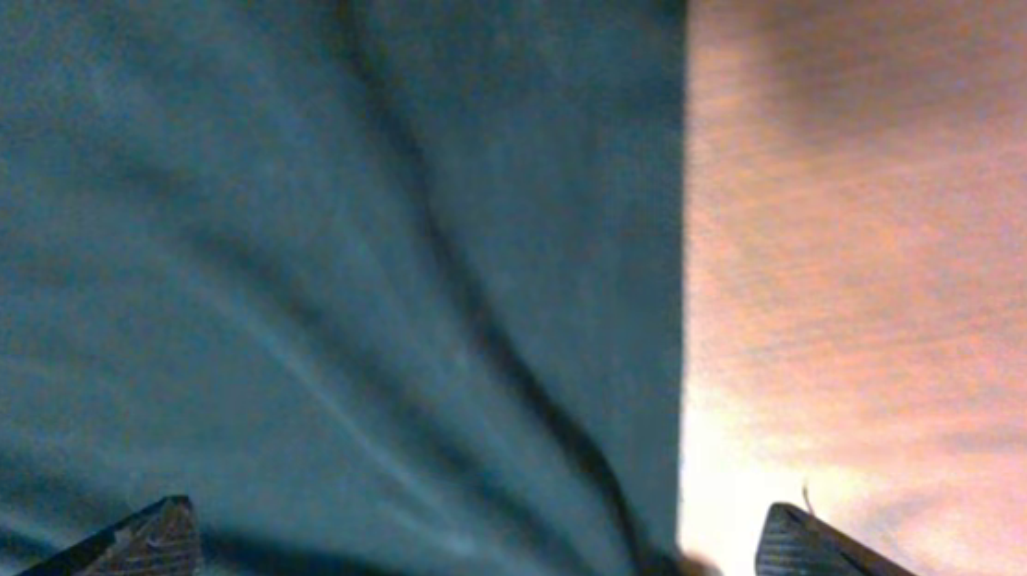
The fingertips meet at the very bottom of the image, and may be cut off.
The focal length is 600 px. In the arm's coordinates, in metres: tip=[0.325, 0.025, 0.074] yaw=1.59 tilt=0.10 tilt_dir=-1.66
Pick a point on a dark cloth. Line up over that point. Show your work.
Dark cloth: at (289, 222)
Where the gripper would land: (511, 325)
Error right in the image ≈ -0.063 m
Error up in the image ≈ 0.028 m
Image right, in the arm's axes = (cos(yaw), sin(yaw)) = (cos(1.59), sin(1.59)) = (-0.019, 1.000)
Image up, in the arm's axes = (-sin(yaw), cos(yaw)) = (-1.000, -0.019)
Move = error right × image right + error up × image up = -0.063 × (-0.019, 1.000) + 0.028 × (-1.000, -0.019) = (-0.027, -0.064) m
New position = tip + move = (0.325, 0.025) + (-0.027, -0.064) = (0.298, -0.039) m
Distance to move = √((-0.027)² + (-0.064)²) = 0.069 m
Already lined up (within 0.02 m)? 0.069 ≥ 0.02, so no
